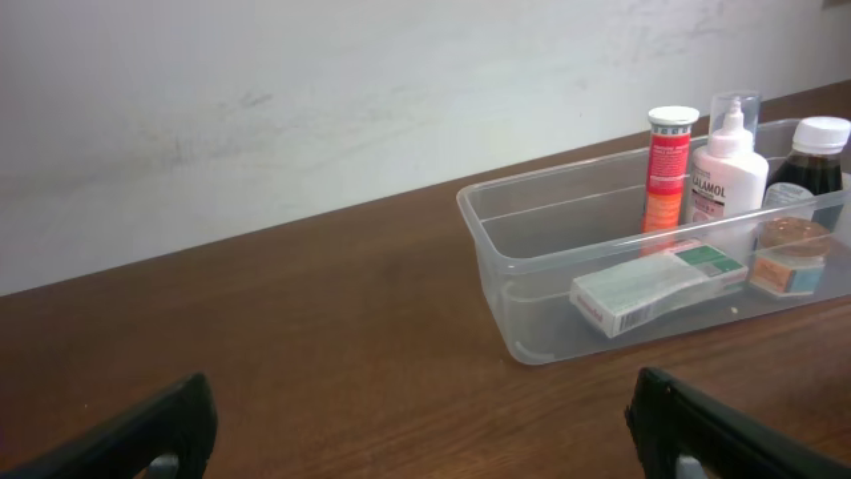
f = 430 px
1. Going 10 centimeters along the direction the fingers point: short of the small jar seen at (793, 250) still? Reply YES or NO.
YES
2. What direction, left or right, puts the gripper in line with the container seen at (553, 218)?
right
3. How far past the fingertips, in the pointing direction, is the container seen at (553, 218) (cm)? Round it.
30 centimeters
4. Does reaching the small jar seen at (793, 250) mean moving the hand left or right?
right
